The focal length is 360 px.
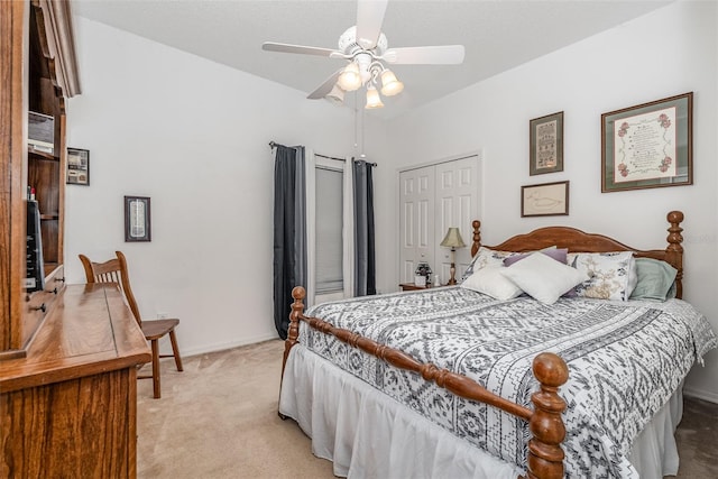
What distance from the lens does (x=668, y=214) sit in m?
2.57

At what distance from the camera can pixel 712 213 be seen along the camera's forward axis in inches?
97.4

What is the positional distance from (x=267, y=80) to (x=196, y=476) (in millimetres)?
3545

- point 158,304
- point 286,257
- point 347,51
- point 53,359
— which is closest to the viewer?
point 53,359

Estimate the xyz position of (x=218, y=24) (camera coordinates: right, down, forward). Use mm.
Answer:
(-1115, -1707, 2889)

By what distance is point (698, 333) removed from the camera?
7.00 feet

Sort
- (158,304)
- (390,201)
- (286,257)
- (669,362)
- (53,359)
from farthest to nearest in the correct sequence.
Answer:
1. (390,201)
2. (286,257)
3. (158,304)
4. (669,362)
5. (53,359)

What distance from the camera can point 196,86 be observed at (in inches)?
135

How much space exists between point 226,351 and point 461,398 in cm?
282

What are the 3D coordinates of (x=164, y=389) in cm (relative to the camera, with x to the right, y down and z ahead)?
(-142, 110, 267)

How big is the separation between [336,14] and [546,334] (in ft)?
8.39

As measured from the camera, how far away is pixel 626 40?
2850 mm

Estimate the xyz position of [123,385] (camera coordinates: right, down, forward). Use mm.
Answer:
(-484, 300, 750)

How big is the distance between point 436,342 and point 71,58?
2.43m

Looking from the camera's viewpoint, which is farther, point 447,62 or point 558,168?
point 558,168

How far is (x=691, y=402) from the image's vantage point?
8.26ft

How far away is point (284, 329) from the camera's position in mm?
3828

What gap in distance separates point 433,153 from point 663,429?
3328 millimetres

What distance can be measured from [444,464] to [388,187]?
401 cm

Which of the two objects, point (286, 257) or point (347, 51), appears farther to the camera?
point (286, 257)

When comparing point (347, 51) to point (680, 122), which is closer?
point (347, 51)

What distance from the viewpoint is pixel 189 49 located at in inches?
130

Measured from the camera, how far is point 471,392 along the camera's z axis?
1209 mm
